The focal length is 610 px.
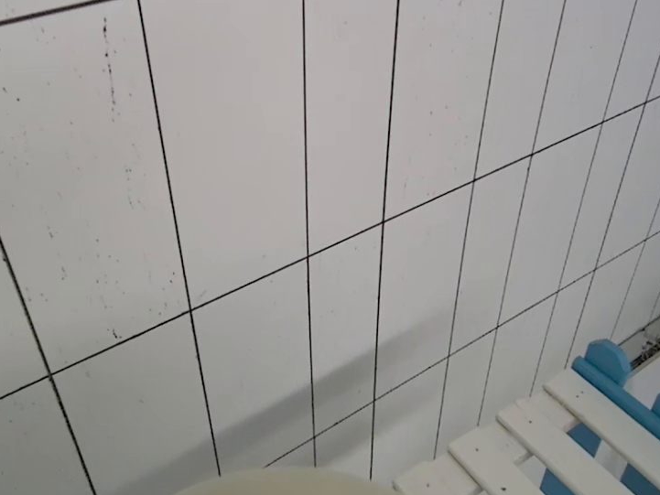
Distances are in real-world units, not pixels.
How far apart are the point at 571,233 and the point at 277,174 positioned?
31.0 centimetres

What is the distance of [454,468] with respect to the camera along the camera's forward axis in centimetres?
28.2

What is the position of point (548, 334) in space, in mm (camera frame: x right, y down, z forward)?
(198, 75, 599)

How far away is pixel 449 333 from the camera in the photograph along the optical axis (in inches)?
19.55

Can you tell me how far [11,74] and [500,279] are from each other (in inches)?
15.26

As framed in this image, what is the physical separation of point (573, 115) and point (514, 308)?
161 mm

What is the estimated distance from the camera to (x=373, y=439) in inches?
19.97

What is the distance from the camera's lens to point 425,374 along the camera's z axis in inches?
19.84

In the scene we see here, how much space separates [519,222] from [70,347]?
33.1 cm

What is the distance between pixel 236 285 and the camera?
0.337m

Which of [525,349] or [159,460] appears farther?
[525,349]

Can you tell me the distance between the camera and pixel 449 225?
428mm

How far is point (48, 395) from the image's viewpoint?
0.296 m

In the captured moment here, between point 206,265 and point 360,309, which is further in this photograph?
point 360,309

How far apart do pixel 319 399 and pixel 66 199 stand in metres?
0.241

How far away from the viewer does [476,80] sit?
37.2 cm

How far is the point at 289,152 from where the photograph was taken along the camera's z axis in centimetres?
31.4

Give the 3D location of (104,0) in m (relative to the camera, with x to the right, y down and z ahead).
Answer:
(-0.086, -0.088, 0.225)

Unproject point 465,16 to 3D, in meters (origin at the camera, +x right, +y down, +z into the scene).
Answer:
(0.071, -0.116, 0.341)

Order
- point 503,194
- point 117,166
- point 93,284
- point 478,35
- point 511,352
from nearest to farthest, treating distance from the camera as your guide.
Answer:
point 117,166 < point 93,284 < point 478,35 < point 503,194 < point 511,352

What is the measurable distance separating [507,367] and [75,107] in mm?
461

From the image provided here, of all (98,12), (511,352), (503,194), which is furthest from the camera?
(511,352)

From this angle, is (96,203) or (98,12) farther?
(96,203)
